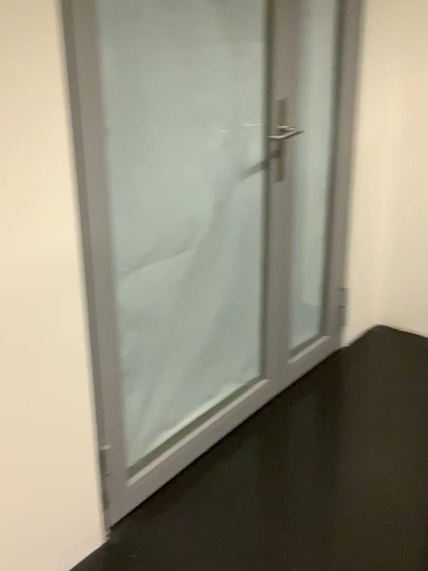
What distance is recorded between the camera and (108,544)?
2055 millimetres

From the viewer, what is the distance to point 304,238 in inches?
112

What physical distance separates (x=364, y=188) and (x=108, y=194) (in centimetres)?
146

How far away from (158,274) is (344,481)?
0.90 meters

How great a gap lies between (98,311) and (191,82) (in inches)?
28.4

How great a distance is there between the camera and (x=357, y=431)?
2577mm

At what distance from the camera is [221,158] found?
2.20m

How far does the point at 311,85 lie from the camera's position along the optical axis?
8.34 ft

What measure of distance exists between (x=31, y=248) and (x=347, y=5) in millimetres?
1641

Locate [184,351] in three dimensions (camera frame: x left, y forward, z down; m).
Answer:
(0.10, 2.34, 0.22)

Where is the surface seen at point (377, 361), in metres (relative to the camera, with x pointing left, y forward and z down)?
(-0.69, 3.06, 0.32)

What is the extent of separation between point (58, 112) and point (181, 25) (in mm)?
552

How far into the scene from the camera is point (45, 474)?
6.04ft

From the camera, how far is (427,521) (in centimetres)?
216

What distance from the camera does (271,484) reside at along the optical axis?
2314mm

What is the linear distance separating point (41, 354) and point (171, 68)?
0.87 meters

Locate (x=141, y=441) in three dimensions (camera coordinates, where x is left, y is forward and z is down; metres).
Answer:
(0.23, 2.24, 0.49)

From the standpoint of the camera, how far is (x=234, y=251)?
2405 millimetres
